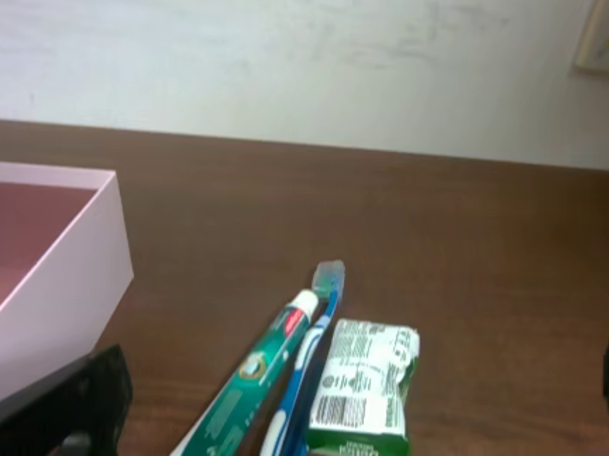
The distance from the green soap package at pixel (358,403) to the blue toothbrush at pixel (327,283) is 12 centimeters.
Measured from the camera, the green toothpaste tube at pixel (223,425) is 25 centimeters away.
